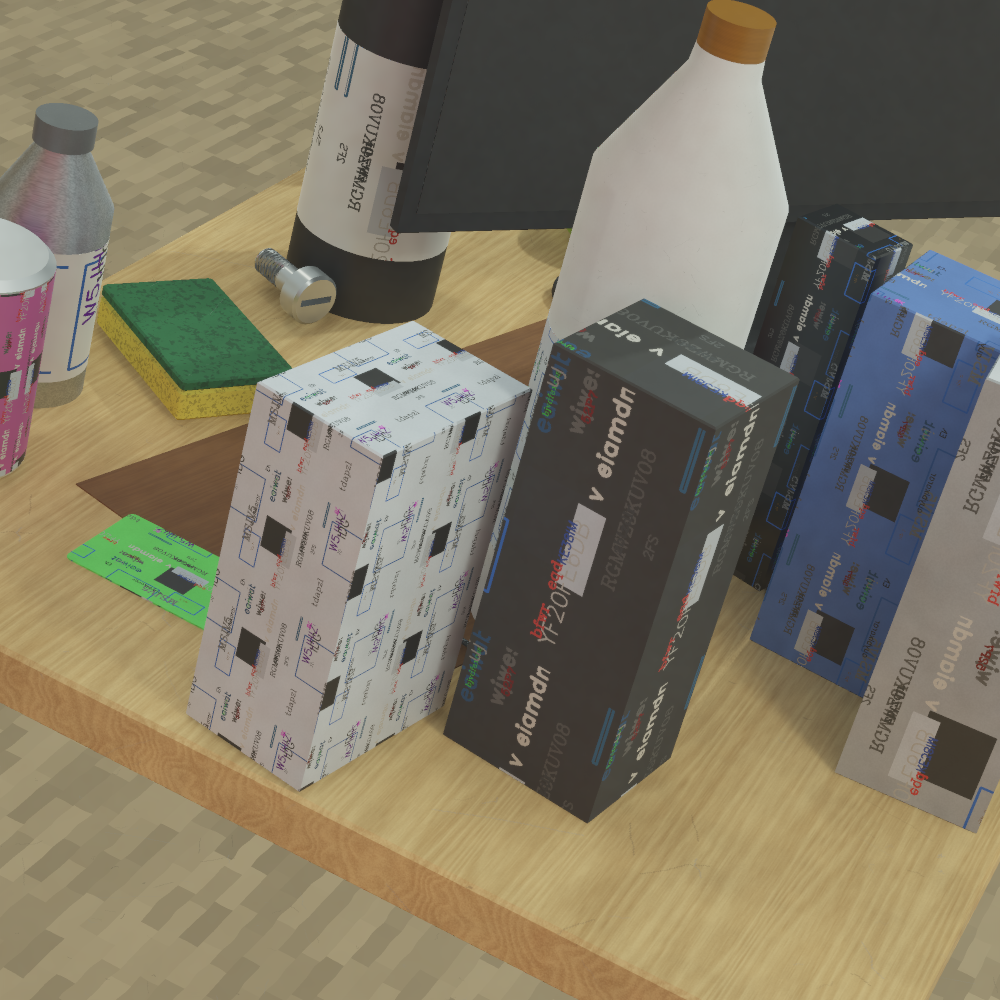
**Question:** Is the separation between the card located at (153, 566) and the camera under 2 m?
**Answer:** yes

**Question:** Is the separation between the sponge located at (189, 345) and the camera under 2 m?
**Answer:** yes

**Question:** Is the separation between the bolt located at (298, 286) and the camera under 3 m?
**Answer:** yes

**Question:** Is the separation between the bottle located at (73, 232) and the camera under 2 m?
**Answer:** yes

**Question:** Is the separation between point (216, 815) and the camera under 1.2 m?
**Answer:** no

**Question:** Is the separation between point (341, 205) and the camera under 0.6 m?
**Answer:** no

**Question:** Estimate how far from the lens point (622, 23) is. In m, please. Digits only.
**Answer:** 1.32

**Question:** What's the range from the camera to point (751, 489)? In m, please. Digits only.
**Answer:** 1.05

